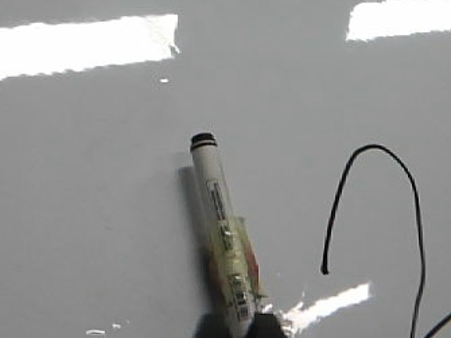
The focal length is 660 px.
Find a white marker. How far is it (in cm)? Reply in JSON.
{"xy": [229, 247], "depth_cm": 34.4}
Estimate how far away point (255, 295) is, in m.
0.35
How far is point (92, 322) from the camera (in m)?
0.32
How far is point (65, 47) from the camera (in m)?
0.38
